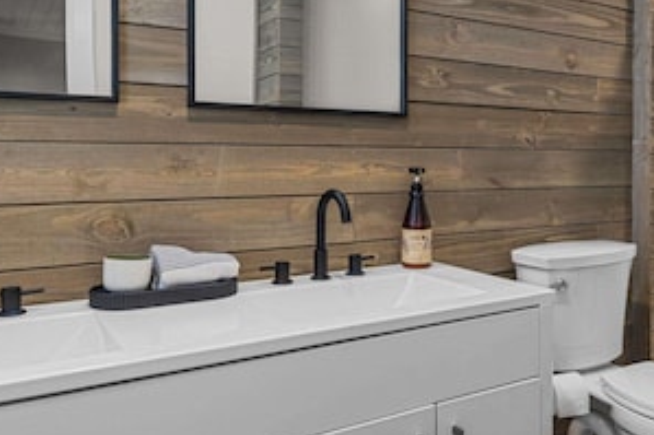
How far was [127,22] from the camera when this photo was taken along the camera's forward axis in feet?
5.05

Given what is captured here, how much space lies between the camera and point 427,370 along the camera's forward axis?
140 centimetres

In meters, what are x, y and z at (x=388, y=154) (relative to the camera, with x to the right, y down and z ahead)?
(0.17, -0.18, 1.91)

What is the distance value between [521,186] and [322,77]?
2.54 ft

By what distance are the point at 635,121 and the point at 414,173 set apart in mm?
1004

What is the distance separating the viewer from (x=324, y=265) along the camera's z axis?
1749mm

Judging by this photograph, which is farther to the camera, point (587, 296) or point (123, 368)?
point (587, 296)

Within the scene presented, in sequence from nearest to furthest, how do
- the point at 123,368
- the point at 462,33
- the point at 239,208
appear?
the point at 123,368 → the point at 239,208 → the point at 462,33

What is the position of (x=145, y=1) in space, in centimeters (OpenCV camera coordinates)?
(-39, -48, 155)

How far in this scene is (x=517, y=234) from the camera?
85.0 inches

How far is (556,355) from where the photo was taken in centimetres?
200

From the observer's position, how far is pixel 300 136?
1773 millimetres

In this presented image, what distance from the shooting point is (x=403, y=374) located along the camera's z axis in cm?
137

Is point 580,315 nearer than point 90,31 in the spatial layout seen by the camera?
No

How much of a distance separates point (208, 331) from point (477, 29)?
121 centimetres

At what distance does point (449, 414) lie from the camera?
143 cm

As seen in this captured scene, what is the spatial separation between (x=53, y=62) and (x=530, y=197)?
1.42 metres

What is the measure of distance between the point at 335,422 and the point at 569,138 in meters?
1.39

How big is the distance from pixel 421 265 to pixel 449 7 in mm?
753

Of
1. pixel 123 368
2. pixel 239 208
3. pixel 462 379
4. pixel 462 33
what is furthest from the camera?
pixel 462 33

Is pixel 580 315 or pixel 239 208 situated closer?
pixel 239 208

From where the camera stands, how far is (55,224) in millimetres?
1504

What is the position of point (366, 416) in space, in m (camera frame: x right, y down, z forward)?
(0.08, 0.36, 1.33)
